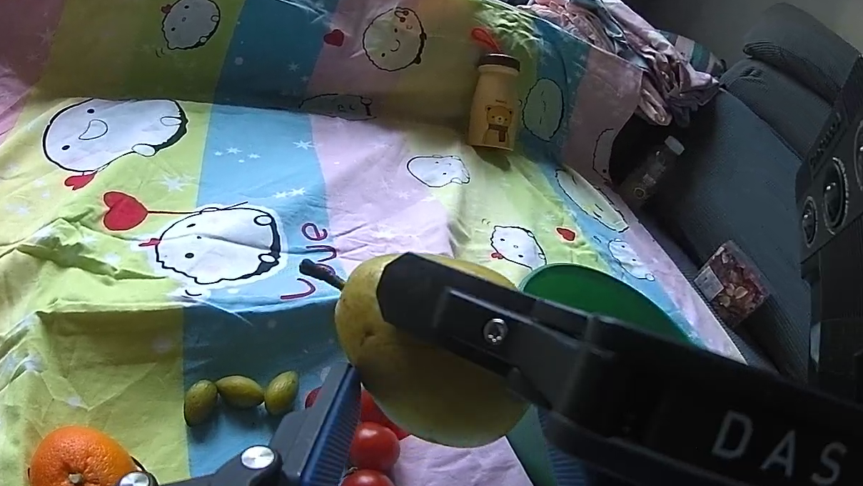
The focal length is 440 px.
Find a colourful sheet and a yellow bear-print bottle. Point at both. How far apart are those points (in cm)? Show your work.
Colourful sheet: pixel (153, 116), depth ≈ 35.7 cm
Yellow bear-print bottle: pixel (495, 113), depth ≈ 58.1 cm
Gap across the image ≈ 37.2 cm
Depth gap = 58.1 − 35.7 = 22.4 cm
Total distance = √(gap across the image² + depth gap²) = √(37.2² + 22.4²) = 43.4 cm
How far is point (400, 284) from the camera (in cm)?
10.3
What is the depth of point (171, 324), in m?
0.220
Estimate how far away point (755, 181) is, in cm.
70.7
